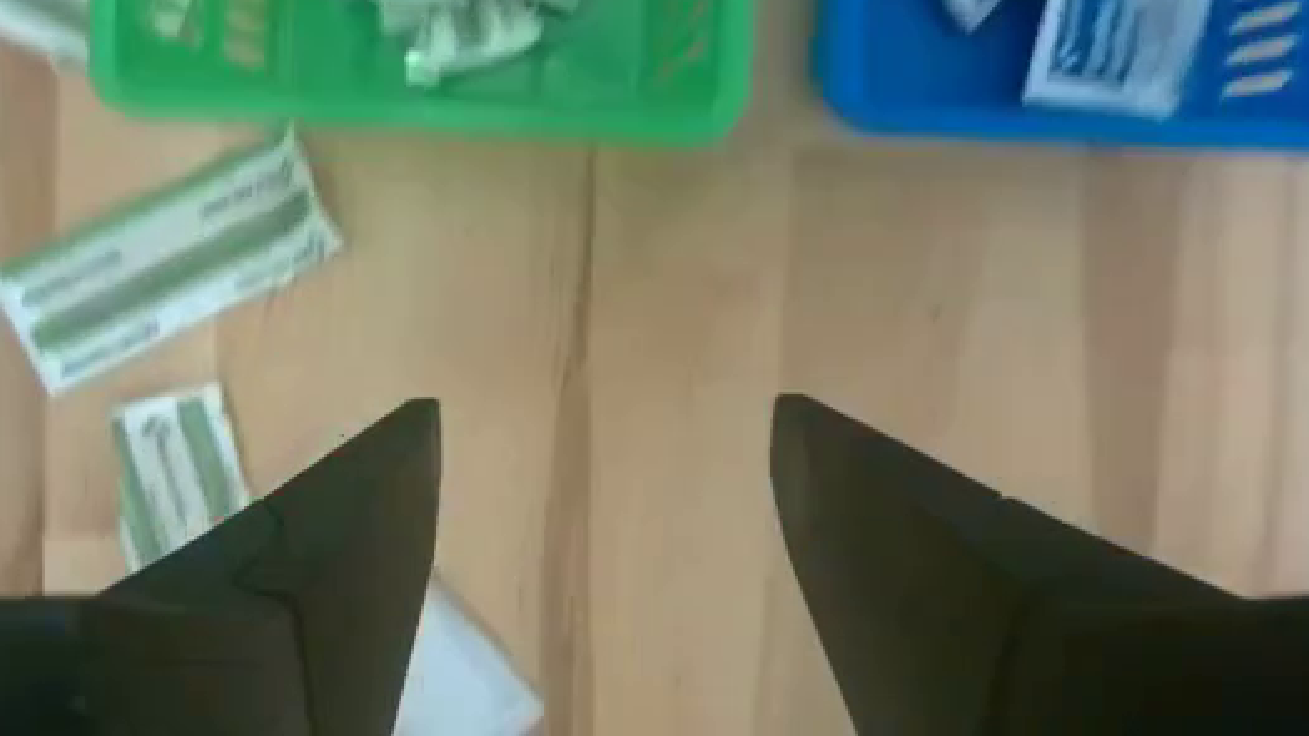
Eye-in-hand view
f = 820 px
(1) need distance the green tray at (225, 41) to the narrow white-and-green bandage packet at (230, 233)
In inches, please. Roughly is fine.
Solution: 2in
(2) Tell me the distance from the viewpoint to the narrow white-and-green bandage packet at (230, 233). In inches, please. Roughly is fine.
Solution: 8in
(3) Is the narrow white-and-green bandage packet at (230, 233) more than 0.5in in width? Reply YES or NO.
Solution: YES
